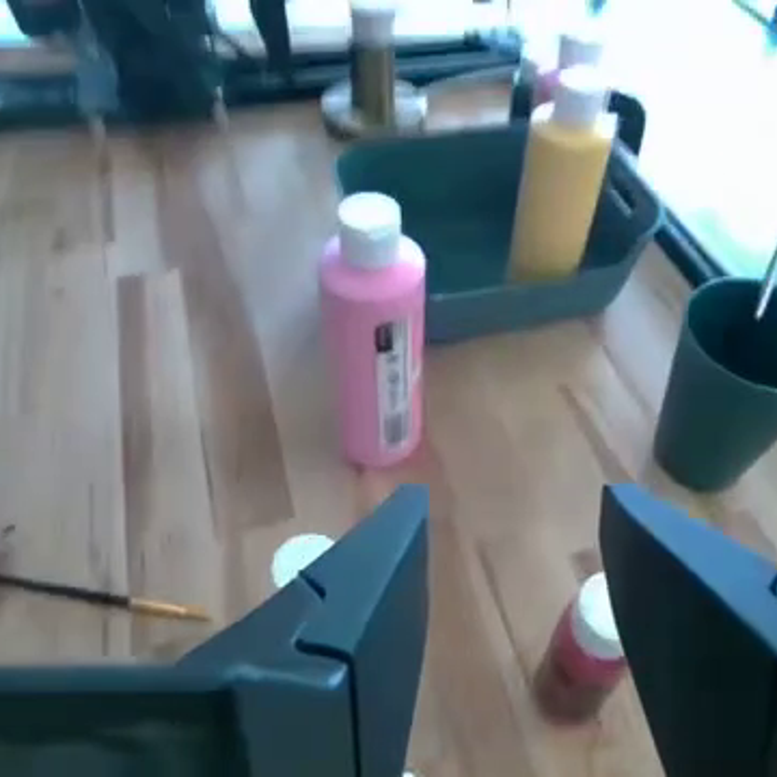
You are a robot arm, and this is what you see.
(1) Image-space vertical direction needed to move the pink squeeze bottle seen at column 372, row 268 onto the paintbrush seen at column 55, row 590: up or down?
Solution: Down.
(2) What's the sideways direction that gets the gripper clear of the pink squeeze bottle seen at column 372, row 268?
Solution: Right.
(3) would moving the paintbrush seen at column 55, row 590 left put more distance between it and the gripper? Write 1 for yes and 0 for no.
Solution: 1
